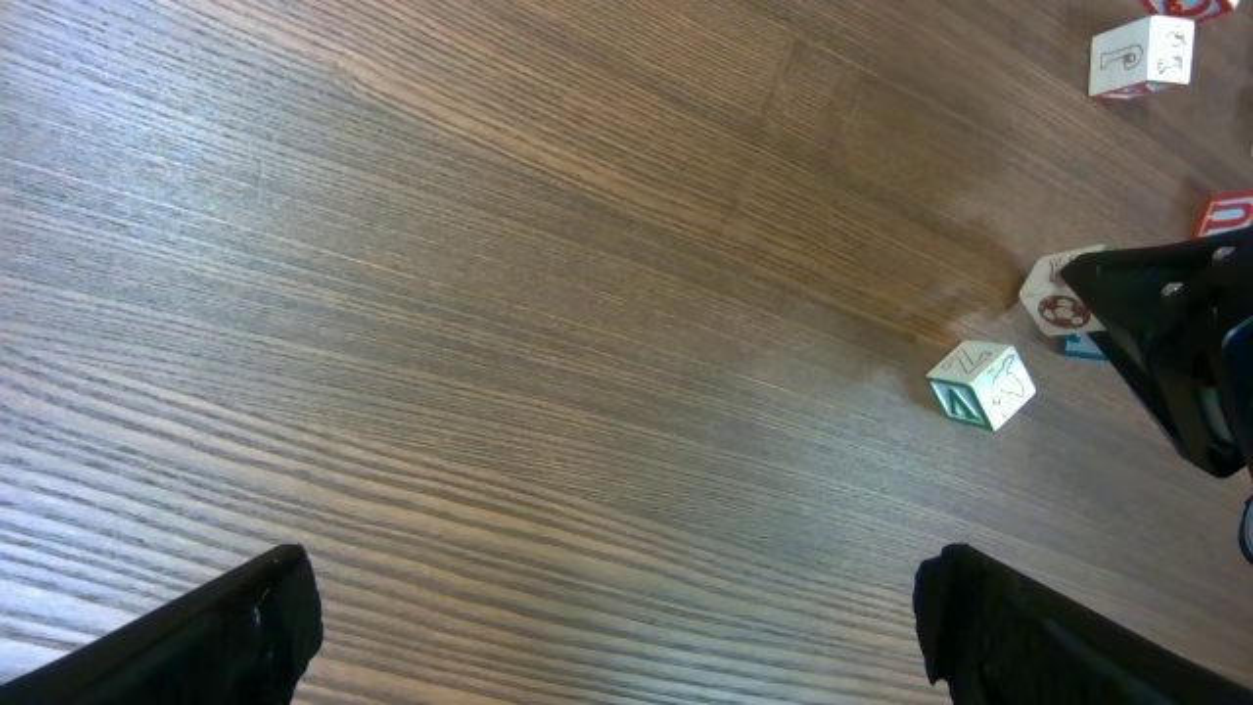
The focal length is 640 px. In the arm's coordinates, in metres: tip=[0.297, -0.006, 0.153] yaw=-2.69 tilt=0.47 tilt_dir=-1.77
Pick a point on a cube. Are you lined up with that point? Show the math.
Cube: pixel (981, 380)
Where the gripper would land: (501, 402)
Gap right in the picture ≈ 0.213 m
Gap up in the picture ≈ 0.007 m
Picture right, in the arm's axes = (cos(yaw), sin(yaw)) = (cos(-2.69), sin(-2.69)) = (-0.900, -0.436)
Picture up, in the arm's axes = (-sin(yaw), cos(yaw)) = (0.436, -0.900)
Move = gap right × picture right + gap up × picture up = 0.213 × (-0.900, -0.436) + 0.007 × (0.436, -0.900) = (-0.189, -0.099) m
Target = tip + move = (0.297, -0.006) + (-0.189, -0.099) = (0.108, -0.105) m
Distance to move = √((-0.189)² + (-0.099)²) = 0.213 m
Lined up (within 0.02 m)? 0.213 ≥ 0.02, so no
